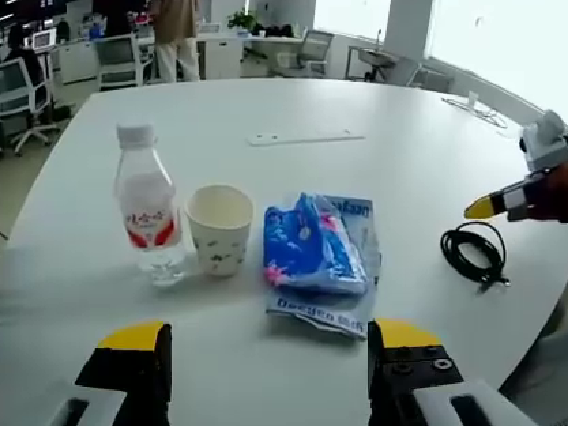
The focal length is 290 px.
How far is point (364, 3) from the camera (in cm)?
306.0
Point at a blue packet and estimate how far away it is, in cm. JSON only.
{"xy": [311, 255], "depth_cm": 29.6}
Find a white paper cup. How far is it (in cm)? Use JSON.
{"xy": [217, 208], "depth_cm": 29.9}
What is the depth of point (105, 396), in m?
0.056
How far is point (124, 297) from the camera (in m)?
0.261
